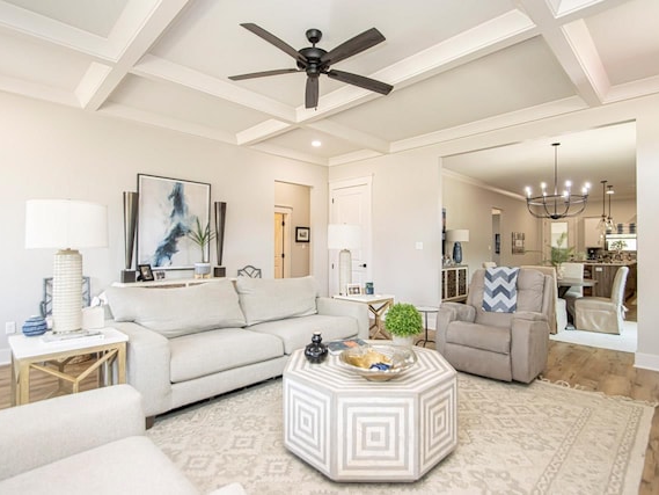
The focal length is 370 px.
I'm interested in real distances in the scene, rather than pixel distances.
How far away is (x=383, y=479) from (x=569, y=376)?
243 centimetres

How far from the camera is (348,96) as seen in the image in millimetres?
3672

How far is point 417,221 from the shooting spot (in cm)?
535

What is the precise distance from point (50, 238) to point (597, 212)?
13.1m

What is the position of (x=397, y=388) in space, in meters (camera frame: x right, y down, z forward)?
(0.33, 0.68, 1.76)

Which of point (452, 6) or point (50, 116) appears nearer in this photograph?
point (452, 6)

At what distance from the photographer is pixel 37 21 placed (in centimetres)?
255

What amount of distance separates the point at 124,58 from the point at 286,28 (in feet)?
4.18

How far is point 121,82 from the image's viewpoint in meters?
3.52

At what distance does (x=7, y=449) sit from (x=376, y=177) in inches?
210

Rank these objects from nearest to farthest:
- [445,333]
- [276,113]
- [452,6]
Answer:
[452,6] < [445,333] < [276,113]

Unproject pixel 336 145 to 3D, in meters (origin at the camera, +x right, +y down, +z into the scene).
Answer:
(0.11, -1.56, 5.61)

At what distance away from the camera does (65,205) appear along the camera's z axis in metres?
1.96

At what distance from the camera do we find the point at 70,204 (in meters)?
1.97

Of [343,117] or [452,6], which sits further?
[343,117]

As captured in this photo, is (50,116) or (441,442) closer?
(441,442)

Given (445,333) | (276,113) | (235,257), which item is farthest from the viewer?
(235,257)

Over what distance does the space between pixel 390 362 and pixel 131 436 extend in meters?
1.25

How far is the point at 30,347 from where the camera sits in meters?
1.95

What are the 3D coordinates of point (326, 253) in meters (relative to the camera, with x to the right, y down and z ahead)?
(-0.06, 0.10, 6.55)

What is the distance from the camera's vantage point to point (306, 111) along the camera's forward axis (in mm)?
4121

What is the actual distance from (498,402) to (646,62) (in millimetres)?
3121

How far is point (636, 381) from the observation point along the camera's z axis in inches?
124
